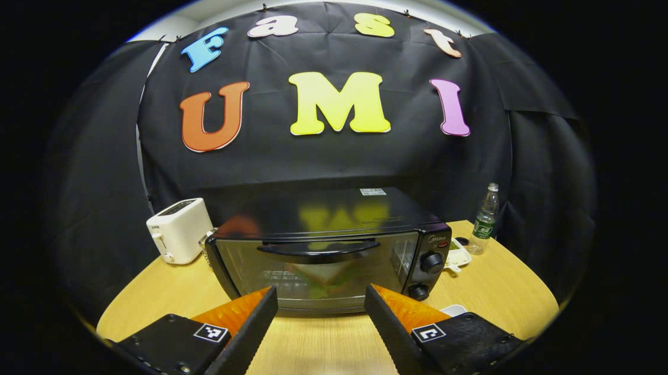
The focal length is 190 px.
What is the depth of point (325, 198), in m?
0.332
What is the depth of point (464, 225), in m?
0.528
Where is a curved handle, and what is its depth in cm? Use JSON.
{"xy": [301, 253], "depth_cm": 18.9}
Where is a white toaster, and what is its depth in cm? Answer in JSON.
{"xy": [181, 224], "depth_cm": 37.4}
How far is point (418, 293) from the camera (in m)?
0.230
